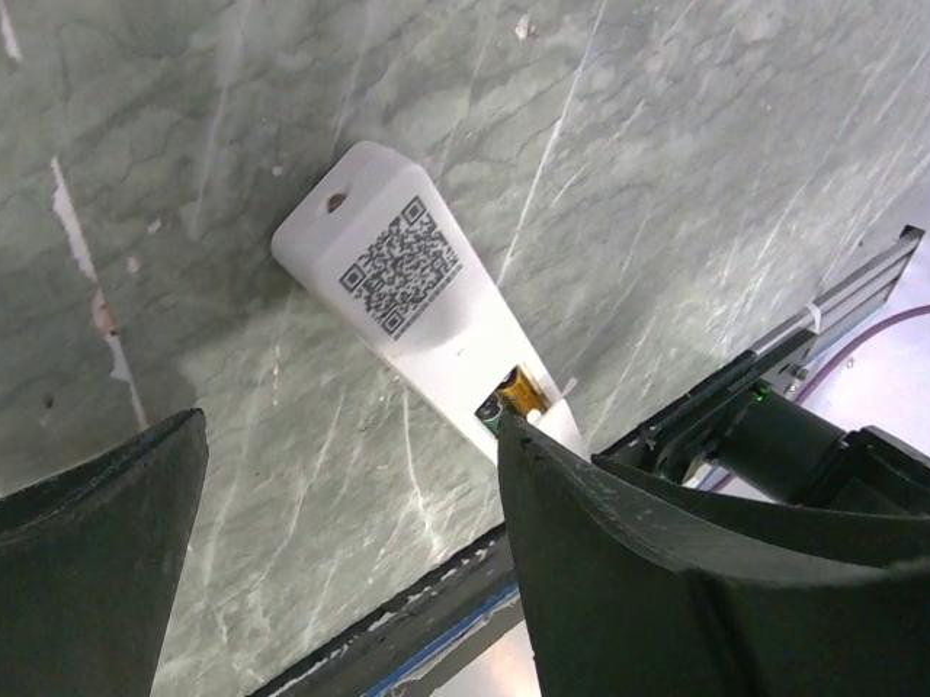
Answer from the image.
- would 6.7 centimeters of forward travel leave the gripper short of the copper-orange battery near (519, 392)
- no
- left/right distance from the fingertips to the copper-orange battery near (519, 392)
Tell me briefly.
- Probably 5.4 centimeters to the right.
